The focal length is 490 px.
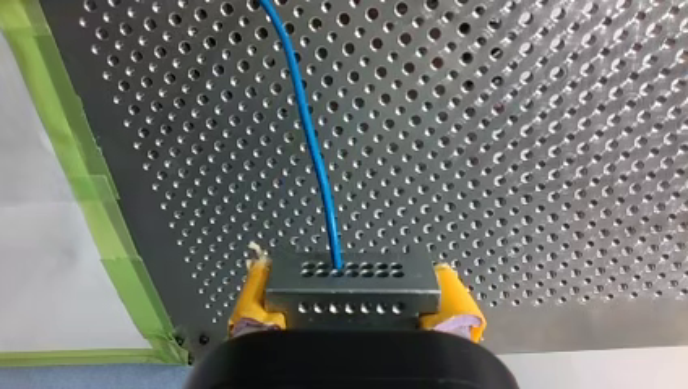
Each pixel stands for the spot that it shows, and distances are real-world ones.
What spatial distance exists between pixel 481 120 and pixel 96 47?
29.5 cm

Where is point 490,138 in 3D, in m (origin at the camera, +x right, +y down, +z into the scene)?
(0.110, -0.053, 0.371)

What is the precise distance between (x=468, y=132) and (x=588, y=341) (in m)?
0.249

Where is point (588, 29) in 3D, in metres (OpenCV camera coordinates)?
(0.160, -0.118, 0.324)

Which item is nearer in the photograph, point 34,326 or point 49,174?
point 49,174

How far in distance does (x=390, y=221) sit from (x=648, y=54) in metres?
0.221

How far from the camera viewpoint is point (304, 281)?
127mm

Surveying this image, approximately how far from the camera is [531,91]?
0.349m

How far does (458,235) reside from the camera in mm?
420

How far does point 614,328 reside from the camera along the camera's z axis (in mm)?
454

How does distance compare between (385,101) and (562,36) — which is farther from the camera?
(385,101)

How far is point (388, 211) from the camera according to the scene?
16.35 inches

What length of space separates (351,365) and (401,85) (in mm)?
298

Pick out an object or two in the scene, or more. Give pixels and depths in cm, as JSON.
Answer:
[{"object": "connector", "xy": [352, 279], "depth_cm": 12.7}]

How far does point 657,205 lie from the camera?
38.8 cm

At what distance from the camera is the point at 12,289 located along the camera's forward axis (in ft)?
1.740

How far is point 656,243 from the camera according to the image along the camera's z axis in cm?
40.2

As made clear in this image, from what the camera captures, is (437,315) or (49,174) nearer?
(437,315)
